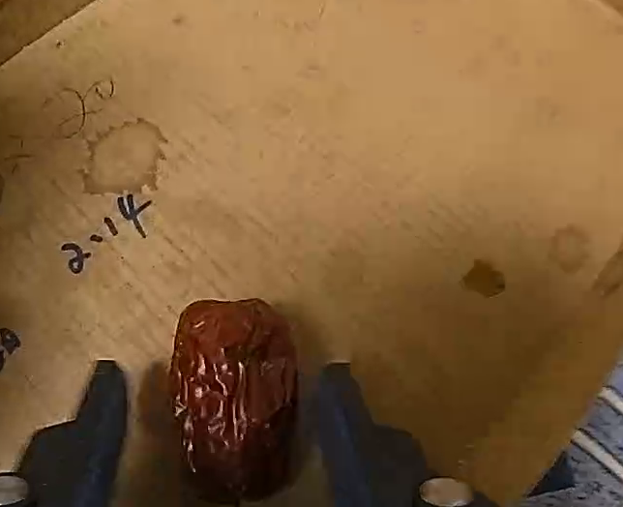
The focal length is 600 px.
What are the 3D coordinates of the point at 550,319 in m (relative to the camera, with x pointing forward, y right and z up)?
(0.146, 0.063, -0.018)

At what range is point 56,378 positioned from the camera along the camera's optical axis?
0.441ft

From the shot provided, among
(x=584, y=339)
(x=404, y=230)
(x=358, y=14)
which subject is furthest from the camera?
(x=358, y=14)

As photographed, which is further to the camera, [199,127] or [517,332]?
[199,127]

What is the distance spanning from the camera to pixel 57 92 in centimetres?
17.5

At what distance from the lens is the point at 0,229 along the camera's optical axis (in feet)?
0.50

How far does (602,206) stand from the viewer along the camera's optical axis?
161 millimetres

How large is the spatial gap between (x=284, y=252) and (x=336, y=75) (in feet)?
0.20

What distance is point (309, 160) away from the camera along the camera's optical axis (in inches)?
6.44

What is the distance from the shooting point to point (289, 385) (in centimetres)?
11.8

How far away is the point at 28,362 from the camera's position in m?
0.14

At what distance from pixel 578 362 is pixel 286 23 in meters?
0.14

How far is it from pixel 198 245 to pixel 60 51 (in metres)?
0.10

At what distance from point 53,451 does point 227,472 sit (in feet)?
0.12

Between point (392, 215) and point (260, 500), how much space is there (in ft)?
0.26

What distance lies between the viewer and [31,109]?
0.564 feet

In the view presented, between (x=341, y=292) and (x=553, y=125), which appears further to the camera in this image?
(x=553, y=125)

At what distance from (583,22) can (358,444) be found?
184mm

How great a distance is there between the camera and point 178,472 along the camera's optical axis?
12.7 centimetres

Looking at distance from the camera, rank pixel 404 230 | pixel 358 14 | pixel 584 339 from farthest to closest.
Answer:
pixel 358 14 → pixel 404 230 → pixel 584 339

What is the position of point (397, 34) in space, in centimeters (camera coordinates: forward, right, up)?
(18.7, 3.0, 7.2)

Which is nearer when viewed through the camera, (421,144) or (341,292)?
(341,292)

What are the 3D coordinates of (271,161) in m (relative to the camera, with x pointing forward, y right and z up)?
(0.163, -0.011, 0.026)
